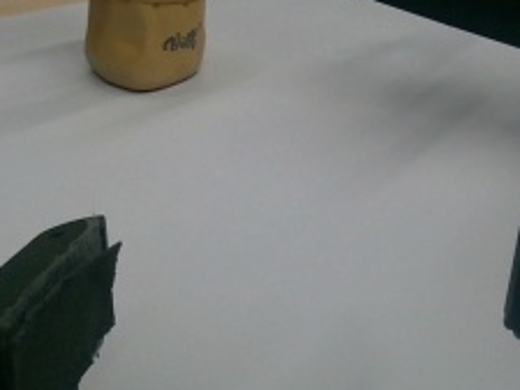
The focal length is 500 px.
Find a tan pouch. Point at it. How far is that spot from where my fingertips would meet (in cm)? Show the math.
Where the fingertips would meet: at (308, 245), depth: about 11.4 cm
Tan pouch: at (144, 33), depth: about 31.7 cm
Ahead = object depth - fingertip depth = 31.7 - 11.4 = 20.3 cm
Right of the fingertips: about -8.6 cm
Down from the fingertips: about -12.1 cm
Straight-line distance = sqrt(ahead^2 + right^2 + down^2) = sqrt(20.3^2 + (-8.6)^2 + (-12.1)^2) = 25.1 cm
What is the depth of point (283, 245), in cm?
24.5
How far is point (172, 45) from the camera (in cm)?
33.2
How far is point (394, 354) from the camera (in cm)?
20.4
